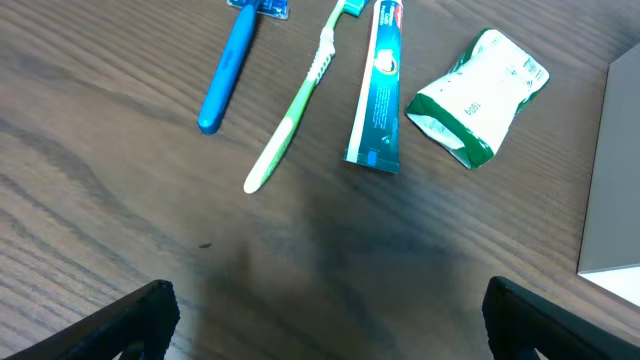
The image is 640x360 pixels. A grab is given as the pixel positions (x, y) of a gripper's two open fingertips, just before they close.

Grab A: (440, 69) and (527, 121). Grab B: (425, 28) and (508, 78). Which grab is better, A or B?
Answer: A

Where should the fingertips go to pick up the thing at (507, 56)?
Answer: [[429, 70], [516, 138]]

